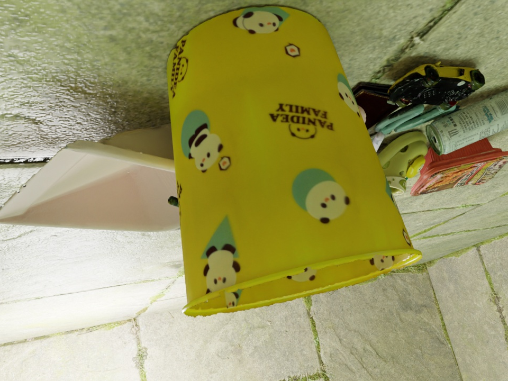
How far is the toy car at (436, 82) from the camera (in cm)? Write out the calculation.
Edges: (391, 85), (484, 83)
Real size ≈ 12.5 cm
Apparent size = √((484 − 391)² + (85 − 83)²) = 93 px
Focal length ≈ 490 px
Distance = focal length × real size / apparent size = 490 × 12.5 / 93 = 65.9 cm
